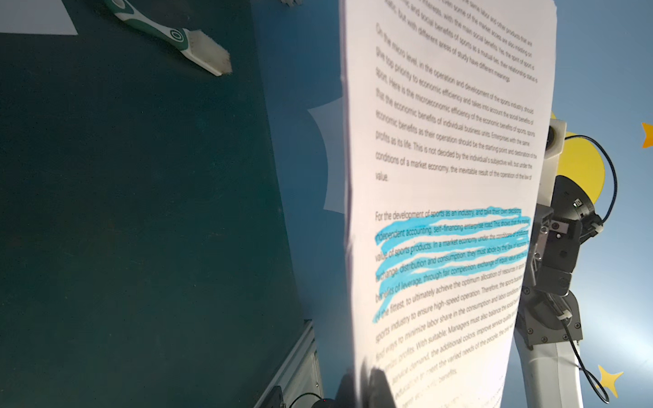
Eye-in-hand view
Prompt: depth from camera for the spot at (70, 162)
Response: 278 millimetres

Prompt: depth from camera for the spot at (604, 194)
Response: 549 millimetres

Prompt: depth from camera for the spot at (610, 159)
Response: 539 millimetres

